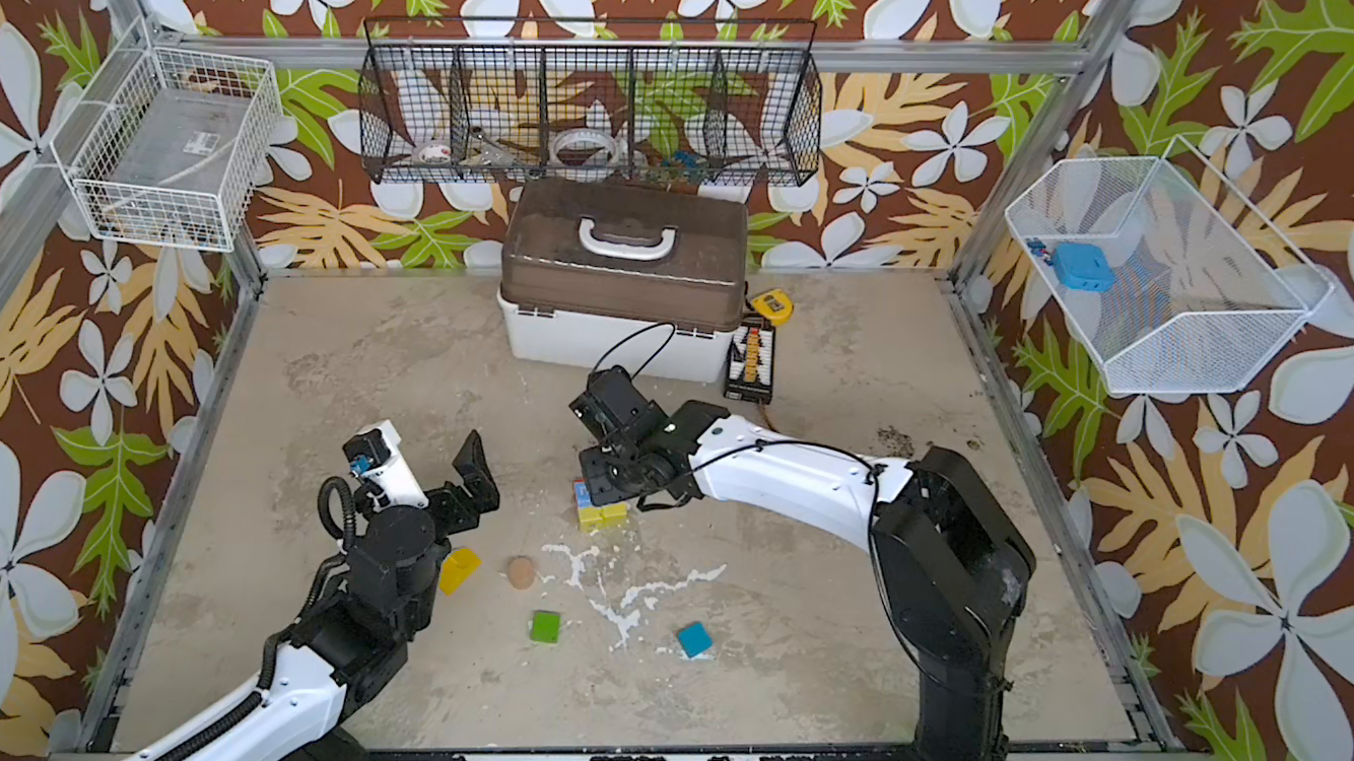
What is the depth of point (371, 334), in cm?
114.9
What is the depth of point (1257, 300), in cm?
72.0
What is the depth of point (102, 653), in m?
0.881
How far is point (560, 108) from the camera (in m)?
0.995
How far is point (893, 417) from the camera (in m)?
1.060
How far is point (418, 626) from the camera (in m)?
0.662
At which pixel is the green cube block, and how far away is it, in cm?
(545, 625), 87.1 cm
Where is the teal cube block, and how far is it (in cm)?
(695, 639), 86.3 cm
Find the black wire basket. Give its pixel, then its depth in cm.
(546, 101), 98.5 cm
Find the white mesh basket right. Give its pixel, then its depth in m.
(1204, 292), 0.792 m
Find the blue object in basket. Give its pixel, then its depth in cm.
(1083, 266), 87.0 cm
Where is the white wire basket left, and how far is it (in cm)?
(176, 147), 87.3 cm
